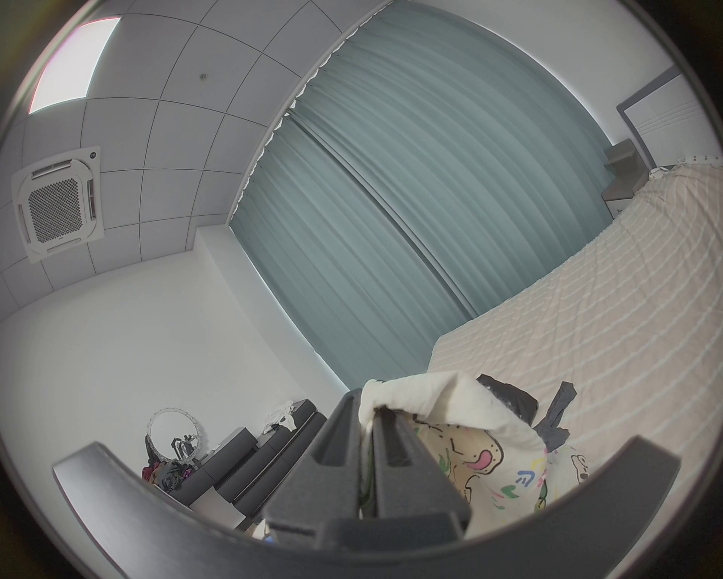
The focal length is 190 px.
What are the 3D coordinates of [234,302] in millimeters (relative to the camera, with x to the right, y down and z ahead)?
(-1361, 144, 1877)

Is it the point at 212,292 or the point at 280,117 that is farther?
the point at 212,292

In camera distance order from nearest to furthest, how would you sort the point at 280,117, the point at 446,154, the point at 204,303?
the point at 446,154 → the point at 280,117 → the point at 204,303

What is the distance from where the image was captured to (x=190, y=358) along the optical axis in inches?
57.95

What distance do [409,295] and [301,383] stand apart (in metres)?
1.378

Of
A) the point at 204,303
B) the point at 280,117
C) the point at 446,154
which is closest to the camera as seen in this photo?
the point at 446,154

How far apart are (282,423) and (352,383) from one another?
0.879 meters

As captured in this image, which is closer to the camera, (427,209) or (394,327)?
(427,209)

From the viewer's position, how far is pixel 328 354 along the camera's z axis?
2107 millimetres

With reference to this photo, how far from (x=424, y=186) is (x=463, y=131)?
485 mm

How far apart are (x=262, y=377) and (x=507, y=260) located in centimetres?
249.4

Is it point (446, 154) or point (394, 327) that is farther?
point (394, 327)

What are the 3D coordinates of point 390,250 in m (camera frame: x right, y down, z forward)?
(0.230, -0.298, 1.482)

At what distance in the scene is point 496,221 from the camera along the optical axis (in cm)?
110.2

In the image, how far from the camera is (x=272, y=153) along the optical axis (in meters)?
1.687

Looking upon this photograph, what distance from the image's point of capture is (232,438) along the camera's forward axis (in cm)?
113.9

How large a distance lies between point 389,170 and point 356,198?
331mm

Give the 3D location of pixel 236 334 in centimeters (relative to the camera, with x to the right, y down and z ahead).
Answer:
(-142.0, 52.1, 195.8)

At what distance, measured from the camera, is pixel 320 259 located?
1.795 meters

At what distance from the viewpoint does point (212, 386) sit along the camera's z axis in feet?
4.837

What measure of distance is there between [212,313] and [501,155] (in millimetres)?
3017

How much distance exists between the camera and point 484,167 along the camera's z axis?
40.51 inches

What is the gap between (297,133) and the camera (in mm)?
1507
